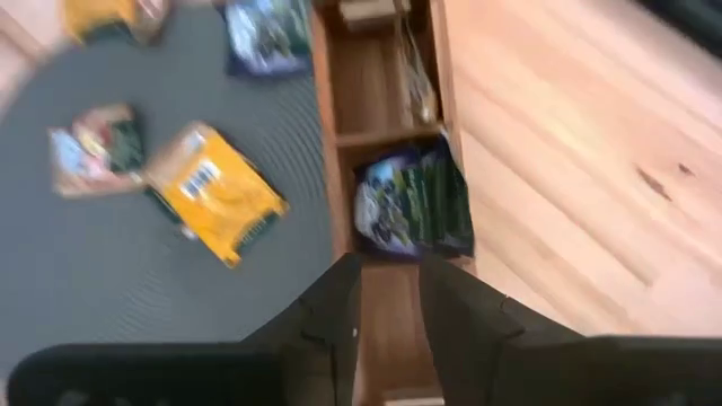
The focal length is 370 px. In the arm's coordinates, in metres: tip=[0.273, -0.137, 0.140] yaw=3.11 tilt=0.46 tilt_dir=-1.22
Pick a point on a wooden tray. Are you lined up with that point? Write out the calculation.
Wooden tray: at (393, 296)
Where the gripper would land: (408, 248)
Offset right in the picture ≈ -0.011 m
Offset up in the picture ≈ -0.031 m
Picture right, in the arm's axes = (cos(yaw), sin(yaw)) = (cos(3.11), sin(3.11)) = (-1.000, 0.032)
Picture up, in the arm's axes = (-sin(yaw), cos(yaw)) = (-0.032, -1.000)
Move = offset right * picture right + offset up * picture up = -0.011 * (-1.000, 0.032) + (-0.031) * (-0.032, -1.000) = (0.012, 0.031) m
Goal = tip + move = (0.273, -0.137) + (0.012, 0.031) = (0.285, -0.106) m
Distance to move = sqrt(0.012^2 + 0.031^2) = 0.033 m
Lined up (within 0.02 m)? 0.033 >= 0.02, so no
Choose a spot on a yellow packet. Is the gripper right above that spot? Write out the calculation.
Yellow packet: at (214, 192)
Where the gripper would land: (408, 248)
Offset right in the picture ≈ -0.139 m
Offset up in the picture ≈ 0.038 m
Picture right, in the arm's axes = (cos(yaw), sin(yaw)) = (cos(3.11), sin(3.11)) = (-1.000, 0.032)
Picture up, in the arm's axes = (-sin(yaw), cos(yaw)) = (-0.032, -1.000)
Move = offset right * picture right + offset up * picture up = -0.139 * (-1.000, 0.032) + 0.038 * (-0.032, -1.000) = (0.138, -0.042) m
Goal = tip + move = (0.273, -0.137) + (0.138, -0.042) = (0.411, -0.179) m
Distance to move = sqrt(0.138^2 + (-0.042)^2) = 0.144 m
Lined up (within 0.02 m)? 0.144 >= 0.02, so no
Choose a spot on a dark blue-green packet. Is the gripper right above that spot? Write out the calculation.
Dark blue-green packet: at (413, 206)
Where the gripper would land: (408, 248)
Offset right in the picture ≈ 0.003 m
Offset up in the picture ≈ 0.023 m
Picture right, in the arm's axes = (cos(yaw), sin(yaw)) = (cos(3.11), sin(3.11)) = (-1.000, 0.032)
Picture up, in the arm's axes = (-sin(yaw), cos(yaw)) = (-0.032, -1.000)
Move = offset right * picture right + offset up * picture up = 0.003 * (-1.000, 0.032) + 0.023 * (-0.032, -1.000) = (-0.004, -0.023) m
Goal = tip + move = (0.273, -0.137) + (-0.004, -0.023) = (0.269, -0.160) m
Distance to move = sqrt((-0.004)^2 + (-0.023)^2) = 0.023 m
Lined up (within 0.02 m)? 0.023 >= 0.02, so no
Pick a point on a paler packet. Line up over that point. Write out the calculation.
Paler packet: at (419, 85)
Where the gripper would land: (408, 248)
Offset right in the picture ≈ 0.007 m
Offset up in the picture ≈ 0.099 m
Picture right, in the arm's axes = (cos(yaw), sin(yaw)) = (cos(3.11), sin(3.11)) = (-1.000, 0.032)
Picture up, in the arm's axes = (-sin(yaw), cos(yaw)) = (-0.032, -1.000)
Move = offset right * picture right + offset up * picture up = 0.007 * (-1.000, 0.032) + 0.099 * (-0.032, -1.000) = (-0.010, -0.099) m
Goal = tip + move = (0.273, -0.137) + (-0.010, -0.099) = (0.263, -0.236) m
Distance to move = sqrt((-0.010)^2 + (-0.099)^2) = 0.100 m
Lined up already (within 0.02 m)? 0.100 >= 0.02, so no
